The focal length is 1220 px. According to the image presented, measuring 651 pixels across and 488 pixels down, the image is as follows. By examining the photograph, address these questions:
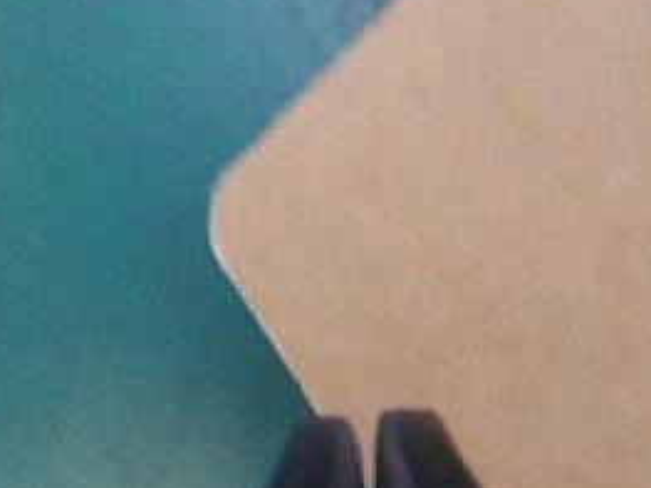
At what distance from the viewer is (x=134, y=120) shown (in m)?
0.32

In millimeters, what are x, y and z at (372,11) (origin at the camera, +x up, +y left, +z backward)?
(60, -12, -311)

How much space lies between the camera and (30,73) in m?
0.33

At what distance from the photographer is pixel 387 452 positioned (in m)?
0.11

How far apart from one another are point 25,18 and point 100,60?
24 mm

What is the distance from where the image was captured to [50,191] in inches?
12.82

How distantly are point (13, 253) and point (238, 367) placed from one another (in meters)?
0.07

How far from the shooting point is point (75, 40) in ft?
1.06

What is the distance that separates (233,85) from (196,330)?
0.212ft

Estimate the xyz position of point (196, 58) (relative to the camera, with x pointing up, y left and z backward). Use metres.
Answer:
(0.049, 0.034, -0.318)

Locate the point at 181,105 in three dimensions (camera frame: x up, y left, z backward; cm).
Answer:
(3.6, 3.8, -31.9)

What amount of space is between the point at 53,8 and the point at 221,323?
3.74 inches

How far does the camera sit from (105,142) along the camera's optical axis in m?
0.32

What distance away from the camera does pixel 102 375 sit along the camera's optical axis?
32.4 cm

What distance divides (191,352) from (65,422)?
0.04 meters

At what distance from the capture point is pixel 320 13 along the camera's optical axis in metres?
0.31

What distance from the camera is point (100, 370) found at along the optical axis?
32.4 cm
